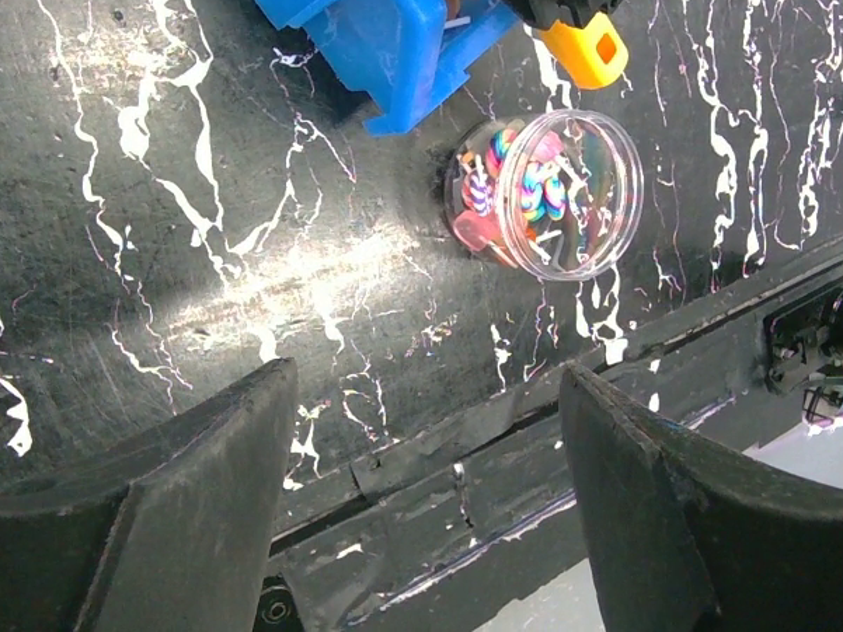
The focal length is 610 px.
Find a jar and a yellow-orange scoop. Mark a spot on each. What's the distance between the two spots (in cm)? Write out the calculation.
Jar: at (543, 173), depth ≈ 30.6 cm
Yellow-orange scoop: at (588, 49), depth ≈ 24.5 cm
Gap across the image ≈ 3.8 cm
Depth gap = 30.6 − 24.5 = 6.1 cm
Straight-line distance = √(gap across the image² + depth gap²) = √(3.8² + 6.1²) = 7.2 cm
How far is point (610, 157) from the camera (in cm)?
31.5
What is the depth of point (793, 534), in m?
0.052
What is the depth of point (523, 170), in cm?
28.0
